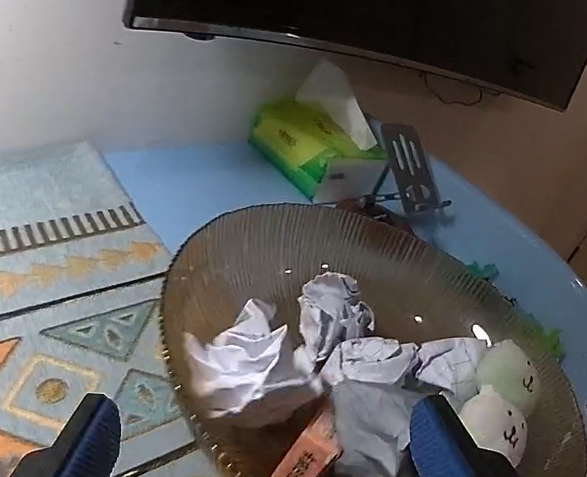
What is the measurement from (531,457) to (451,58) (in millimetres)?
454

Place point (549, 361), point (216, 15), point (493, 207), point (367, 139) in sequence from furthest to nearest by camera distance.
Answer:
point (367, 139)
point (493, 207)
point (216, 15)
point (549, 361)

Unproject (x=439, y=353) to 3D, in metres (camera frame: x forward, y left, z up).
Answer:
(0.277, -0.086, -0.066)

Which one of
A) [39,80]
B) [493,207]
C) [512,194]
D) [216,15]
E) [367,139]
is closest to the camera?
[216,15]

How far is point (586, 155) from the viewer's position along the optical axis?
1514 millimetres

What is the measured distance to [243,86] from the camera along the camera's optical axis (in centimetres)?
52.4

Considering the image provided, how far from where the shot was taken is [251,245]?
30.9 centimetres

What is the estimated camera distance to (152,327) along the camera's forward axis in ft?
1.00

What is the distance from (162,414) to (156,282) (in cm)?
11.1

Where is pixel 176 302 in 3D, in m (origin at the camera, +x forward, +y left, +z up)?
(0.236, 0.057, -0.031)

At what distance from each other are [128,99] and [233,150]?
0.465 ft

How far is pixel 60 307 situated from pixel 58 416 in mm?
82

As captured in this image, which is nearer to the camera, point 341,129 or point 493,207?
point 493,207

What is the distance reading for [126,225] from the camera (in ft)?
1.24

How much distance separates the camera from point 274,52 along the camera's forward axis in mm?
521

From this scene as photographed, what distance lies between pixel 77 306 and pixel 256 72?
33.6cm

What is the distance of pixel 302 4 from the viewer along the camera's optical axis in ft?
1.22

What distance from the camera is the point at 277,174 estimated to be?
1.764 ft

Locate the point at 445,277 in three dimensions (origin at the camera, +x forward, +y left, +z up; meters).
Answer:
(0.361, -0.114, -0.028)

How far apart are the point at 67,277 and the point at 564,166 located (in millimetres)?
1554

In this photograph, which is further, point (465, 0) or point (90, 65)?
point (465, 0)

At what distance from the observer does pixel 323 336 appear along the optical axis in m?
0.30

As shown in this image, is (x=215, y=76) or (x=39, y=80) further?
(x=215, y=76)
